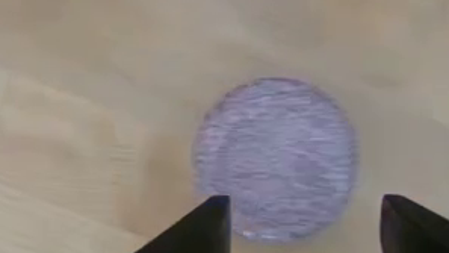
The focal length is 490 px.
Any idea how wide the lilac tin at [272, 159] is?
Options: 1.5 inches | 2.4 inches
2.4 inches
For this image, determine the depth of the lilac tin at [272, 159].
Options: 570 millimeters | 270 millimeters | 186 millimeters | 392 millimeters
186 millimeters
